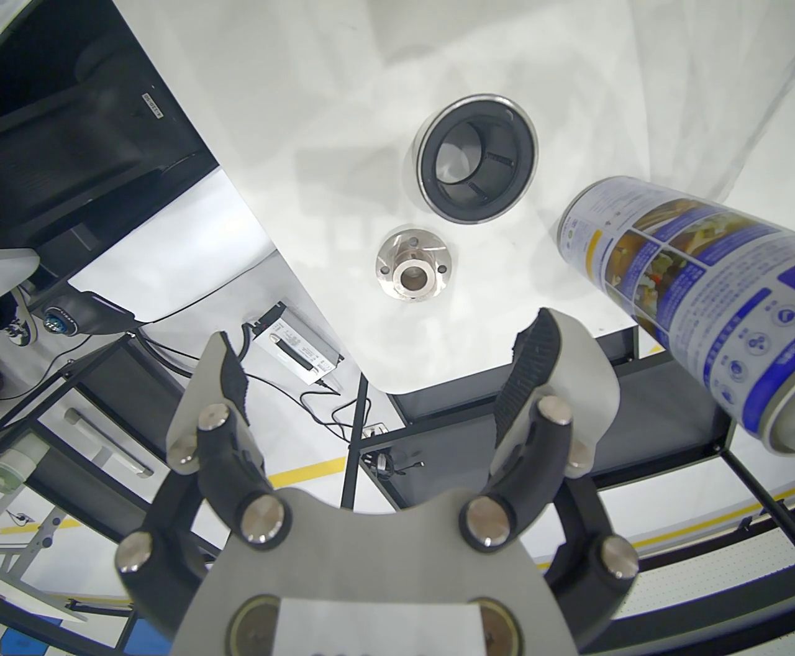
Prompt: Set the gripper width for the small metal flange at (412,263): how wide is it? No need to be exact. Don't use digits.
Response: six centimetres

Prompt: Camera distance of the small metal flange at (412,263)? No need to be exact. Don't use digits.
Response: twenty centimetres

